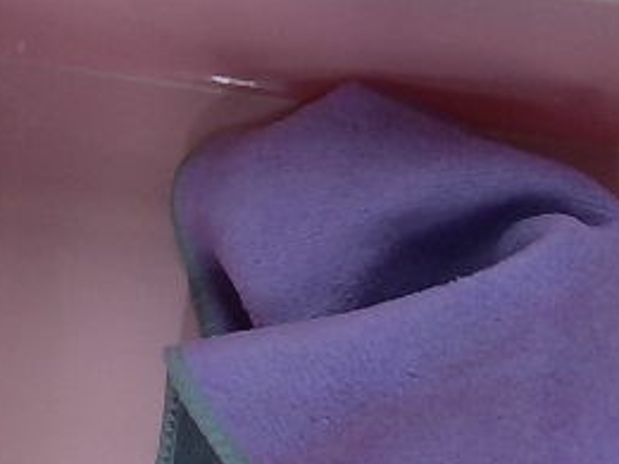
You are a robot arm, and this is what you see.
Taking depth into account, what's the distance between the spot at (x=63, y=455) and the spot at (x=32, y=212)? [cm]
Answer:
7.8 centimeters
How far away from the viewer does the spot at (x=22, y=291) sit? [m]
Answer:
0.343 meters
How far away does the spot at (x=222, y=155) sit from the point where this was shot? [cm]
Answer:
32.2 centimeters
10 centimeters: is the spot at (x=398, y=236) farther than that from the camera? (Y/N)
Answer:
Y
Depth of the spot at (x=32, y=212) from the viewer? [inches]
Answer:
13.6 inches
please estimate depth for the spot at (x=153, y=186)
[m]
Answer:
0.349 meters
